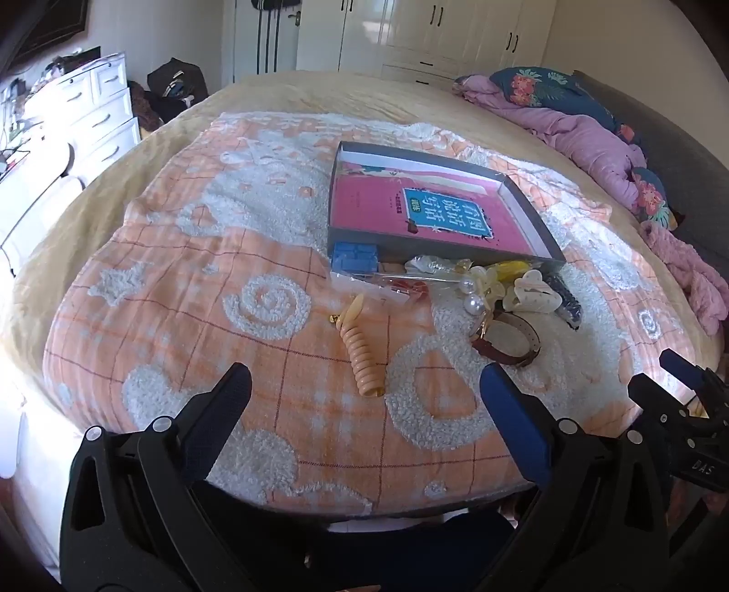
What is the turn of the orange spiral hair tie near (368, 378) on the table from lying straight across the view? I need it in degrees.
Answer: 75
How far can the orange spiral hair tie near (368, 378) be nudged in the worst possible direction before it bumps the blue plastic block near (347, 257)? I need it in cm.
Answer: 4.0
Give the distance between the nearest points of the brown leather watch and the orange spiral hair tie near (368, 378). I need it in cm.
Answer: 9.0
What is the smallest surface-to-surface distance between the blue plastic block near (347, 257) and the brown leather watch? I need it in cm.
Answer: 10.5
